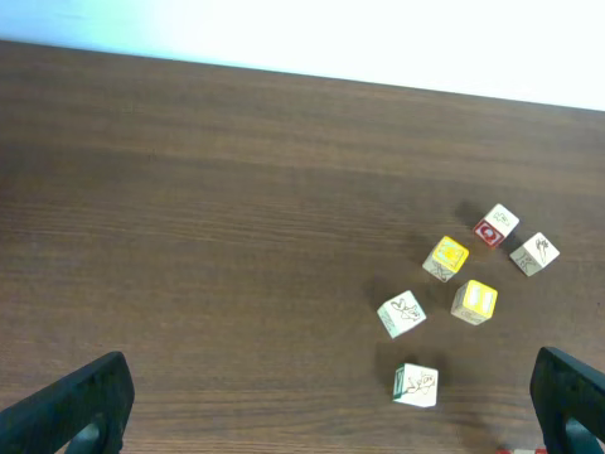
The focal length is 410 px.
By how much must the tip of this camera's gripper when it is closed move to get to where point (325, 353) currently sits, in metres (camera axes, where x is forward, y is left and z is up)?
(0.289, -0.016, -0.085)

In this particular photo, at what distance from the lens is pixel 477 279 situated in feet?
1.412

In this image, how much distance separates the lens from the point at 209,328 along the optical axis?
15.32 inches

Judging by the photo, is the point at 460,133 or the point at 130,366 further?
the point at 460,133

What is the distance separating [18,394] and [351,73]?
0.501 m

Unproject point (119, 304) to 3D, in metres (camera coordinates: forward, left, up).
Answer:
(0.394, 0.170, -0.072)

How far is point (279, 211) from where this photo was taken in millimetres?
453

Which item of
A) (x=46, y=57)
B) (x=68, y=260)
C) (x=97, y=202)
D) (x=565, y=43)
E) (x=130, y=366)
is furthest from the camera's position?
(x=46, y=57)

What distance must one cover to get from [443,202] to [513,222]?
82 millimetres

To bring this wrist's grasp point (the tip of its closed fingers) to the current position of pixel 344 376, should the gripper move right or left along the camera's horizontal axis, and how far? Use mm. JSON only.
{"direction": "right", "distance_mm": 33}

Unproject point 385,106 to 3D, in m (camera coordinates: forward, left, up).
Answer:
(0.537, -0.111, 0.160)

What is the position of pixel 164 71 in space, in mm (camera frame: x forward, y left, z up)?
(535, 174, 198)

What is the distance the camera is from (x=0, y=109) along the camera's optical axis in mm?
490

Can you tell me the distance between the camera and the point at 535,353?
1.298 ft

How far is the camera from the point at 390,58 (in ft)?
1.730

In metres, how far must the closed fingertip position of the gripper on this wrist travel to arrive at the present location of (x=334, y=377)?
0.299

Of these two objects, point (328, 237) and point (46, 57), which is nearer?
point (328, 237)

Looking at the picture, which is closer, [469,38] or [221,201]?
[221,201]

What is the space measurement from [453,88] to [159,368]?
0.503 meters

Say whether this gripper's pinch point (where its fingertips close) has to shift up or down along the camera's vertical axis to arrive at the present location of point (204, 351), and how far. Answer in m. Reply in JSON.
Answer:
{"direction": "down", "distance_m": 0.079}

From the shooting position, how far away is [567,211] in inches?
18.98

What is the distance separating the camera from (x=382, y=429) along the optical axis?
1.169 feet

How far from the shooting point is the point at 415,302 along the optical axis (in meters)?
0.381

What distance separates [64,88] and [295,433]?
0.468 m

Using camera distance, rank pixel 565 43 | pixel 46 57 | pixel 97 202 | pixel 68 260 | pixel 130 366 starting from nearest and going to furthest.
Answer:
pixel 130 366, pixel 68 260, pixel 97 202, pixel 565 43, pixel 46 57

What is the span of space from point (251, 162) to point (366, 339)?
0.778 ft

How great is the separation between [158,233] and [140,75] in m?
0.229
